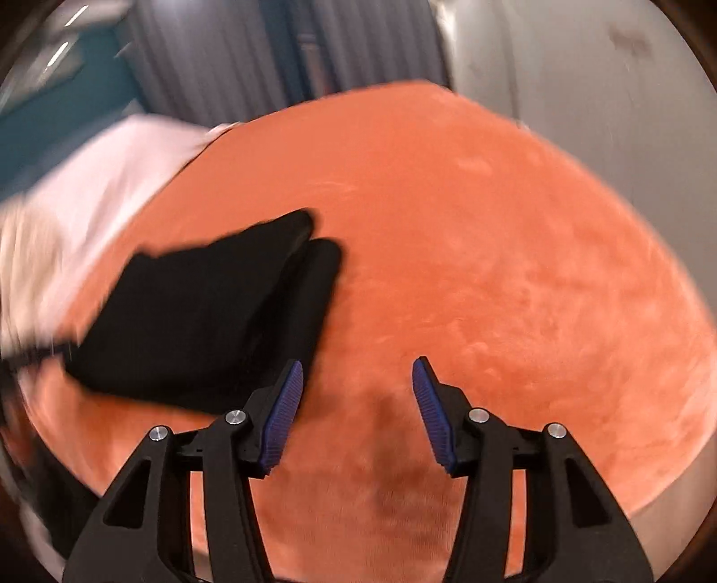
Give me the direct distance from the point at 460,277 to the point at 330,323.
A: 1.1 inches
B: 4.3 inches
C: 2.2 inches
B
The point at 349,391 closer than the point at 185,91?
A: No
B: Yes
B
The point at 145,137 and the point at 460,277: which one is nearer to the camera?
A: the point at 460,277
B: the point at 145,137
A
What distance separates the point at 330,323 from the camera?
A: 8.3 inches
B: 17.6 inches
A
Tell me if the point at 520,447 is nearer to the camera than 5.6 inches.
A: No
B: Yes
B
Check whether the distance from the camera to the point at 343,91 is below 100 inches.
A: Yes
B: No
A
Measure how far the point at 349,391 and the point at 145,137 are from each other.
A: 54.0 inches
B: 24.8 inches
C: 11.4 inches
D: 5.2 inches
A
